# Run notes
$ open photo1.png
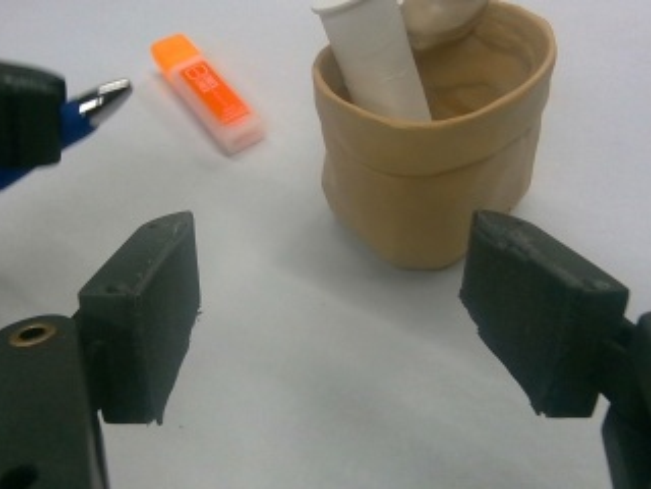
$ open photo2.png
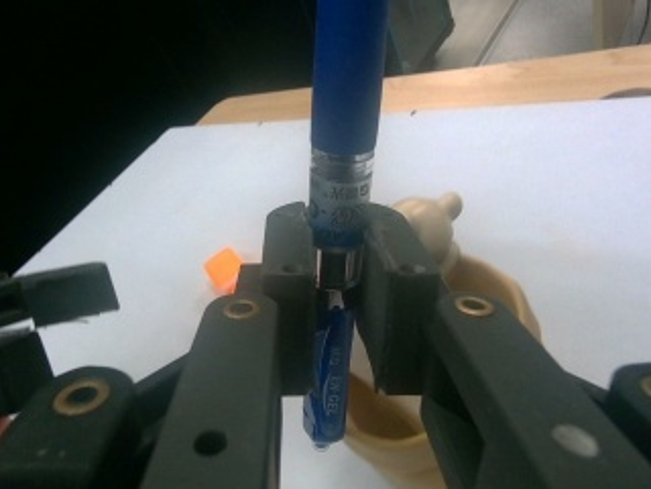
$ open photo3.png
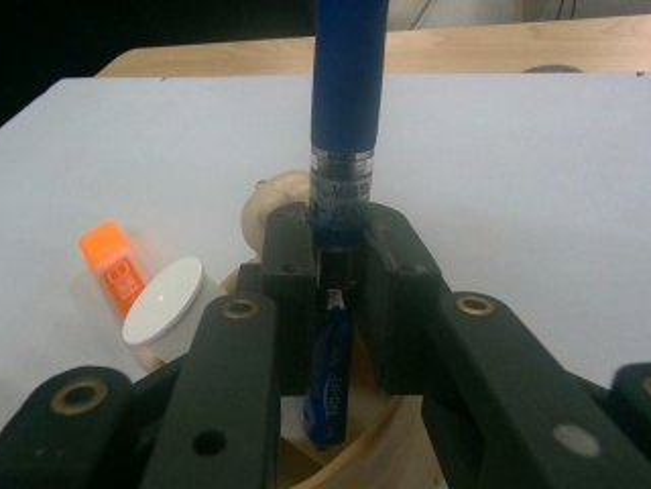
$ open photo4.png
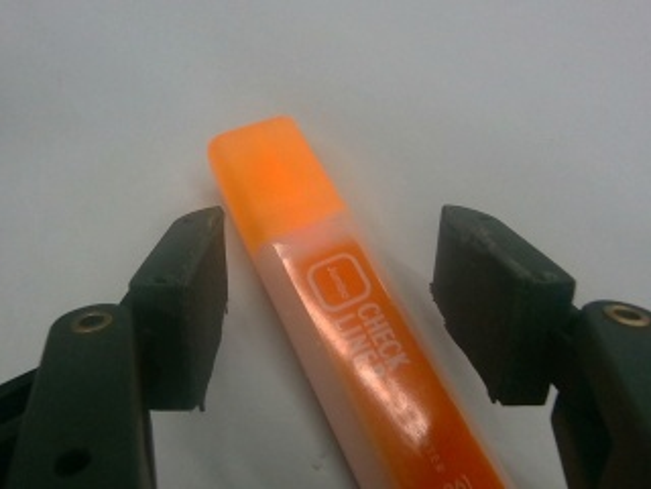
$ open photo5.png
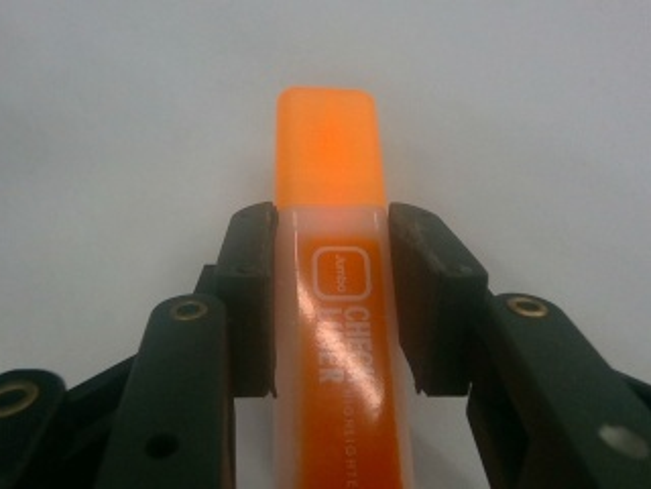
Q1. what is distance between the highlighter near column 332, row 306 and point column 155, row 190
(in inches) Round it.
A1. 4 inches

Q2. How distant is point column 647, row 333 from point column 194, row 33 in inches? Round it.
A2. 7 inches

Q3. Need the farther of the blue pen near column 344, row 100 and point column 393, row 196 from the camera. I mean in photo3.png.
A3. Point column 393, row 196

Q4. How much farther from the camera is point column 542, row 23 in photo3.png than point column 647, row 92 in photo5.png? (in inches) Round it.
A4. 7 inches

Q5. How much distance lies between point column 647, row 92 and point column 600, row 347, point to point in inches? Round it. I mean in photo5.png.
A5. 4 inches

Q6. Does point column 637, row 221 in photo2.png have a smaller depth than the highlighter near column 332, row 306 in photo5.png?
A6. No

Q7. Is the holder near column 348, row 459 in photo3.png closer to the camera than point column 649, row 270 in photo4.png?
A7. Yes

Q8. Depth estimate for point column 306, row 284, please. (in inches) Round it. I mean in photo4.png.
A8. 4 inches

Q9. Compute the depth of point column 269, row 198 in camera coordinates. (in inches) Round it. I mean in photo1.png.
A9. 9 inches

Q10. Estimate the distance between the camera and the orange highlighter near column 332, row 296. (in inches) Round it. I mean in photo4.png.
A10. 4 inches

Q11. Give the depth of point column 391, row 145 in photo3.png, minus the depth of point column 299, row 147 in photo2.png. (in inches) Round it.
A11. -6 inches

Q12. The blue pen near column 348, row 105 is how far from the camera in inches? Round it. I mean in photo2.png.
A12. 3 inches

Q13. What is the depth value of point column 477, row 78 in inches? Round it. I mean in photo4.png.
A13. 6 inches

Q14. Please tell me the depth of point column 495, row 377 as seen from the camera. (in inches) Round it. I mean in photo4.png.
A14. 3 inches

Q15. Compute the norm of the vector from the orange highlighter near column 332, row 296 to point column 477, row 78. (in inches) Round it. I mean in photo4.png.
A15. 4 inches

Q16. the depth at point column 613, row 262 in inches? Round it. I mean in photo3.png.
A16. 7 inches

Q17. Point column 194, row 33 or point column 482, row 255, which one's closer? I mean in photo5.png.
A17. Point column 482, row 255

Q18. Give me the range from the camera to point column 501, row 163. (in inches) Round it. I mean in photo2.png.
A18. 12 inches

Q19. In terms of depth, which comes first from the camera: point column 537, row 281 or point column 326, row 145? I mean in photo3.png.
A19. Point column 326, row 145

